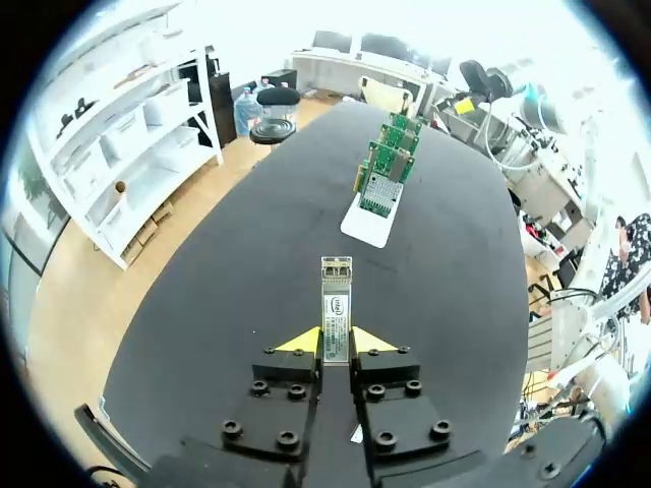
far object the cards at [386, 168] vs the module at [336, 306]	The cards
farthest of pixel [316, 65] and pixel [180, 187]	Pixel [316, 65]
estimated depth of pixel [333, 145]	49.8 centimeters
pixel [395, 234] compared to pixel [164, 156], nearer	Pixel [395, 234]
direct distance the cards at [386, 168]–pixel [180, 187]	173.5 centimeters
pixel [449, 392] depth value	22.9 centimeters
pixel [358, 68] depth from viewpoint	219.9 centimeters
